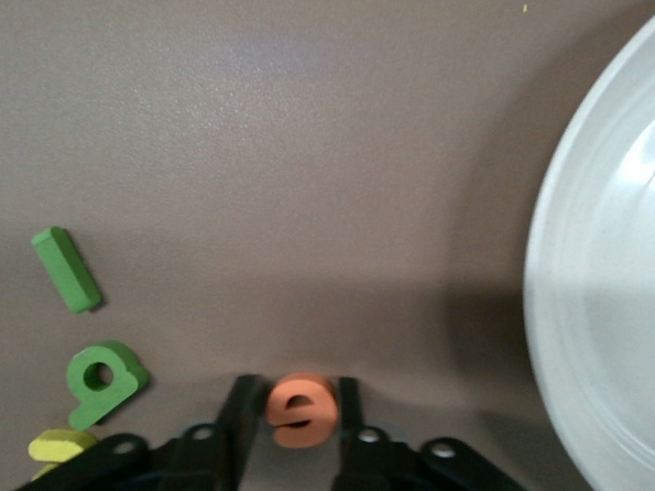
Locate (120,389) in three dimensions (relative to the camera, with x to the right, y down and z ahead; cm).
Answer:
(-7.5, 5.2, 15.3)

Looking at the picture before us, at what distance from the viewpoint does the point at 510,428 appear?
0.496ft

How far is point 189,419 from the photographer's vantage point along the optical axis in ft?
0.526

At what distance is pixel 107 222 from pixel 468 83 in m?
0.138

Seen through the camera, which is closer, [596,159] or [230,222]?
[596,159]

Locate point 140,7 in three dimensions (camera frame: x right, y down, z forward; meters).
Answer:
(-0.066, -0.084, 0.150)

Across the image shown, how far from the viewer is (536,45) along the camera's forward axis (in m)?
0.142

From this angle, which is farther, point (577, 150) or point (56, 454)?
point (56, 454)

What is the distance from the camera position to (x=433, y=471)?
104 millimetres

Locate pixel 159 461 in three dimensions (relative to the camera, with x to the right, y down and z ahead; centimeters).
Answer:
(-4.5, 5.8, 11.2)

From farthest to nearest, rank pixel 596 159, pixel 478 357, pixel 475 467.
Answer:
pixel 478 357 → pixel 596 159 → pixel 475 467

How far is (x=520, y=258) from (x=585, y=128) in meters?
0.047

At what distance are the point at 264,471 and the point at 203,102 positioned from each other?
0.138 meters

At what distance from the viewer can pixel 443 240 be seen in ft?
0.487

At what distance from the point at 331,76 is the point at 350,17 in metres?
0.021

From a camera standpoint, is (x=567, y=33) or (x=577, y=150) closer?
(x=577, y=150)

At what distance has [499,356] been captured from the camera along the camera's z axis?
15.0 cm

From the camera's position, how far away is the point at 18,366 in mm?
163

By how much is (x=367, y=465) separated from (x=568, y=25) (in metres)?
0.149

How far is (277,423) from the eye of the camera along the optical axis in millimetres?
147

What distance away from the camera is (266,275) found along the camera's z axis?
0.154 metres

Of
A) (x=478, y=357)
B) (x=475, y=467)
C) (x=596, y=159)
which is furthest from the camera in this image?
(x=478, y=357)

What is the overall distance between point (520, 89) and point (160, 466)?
15.8 cm
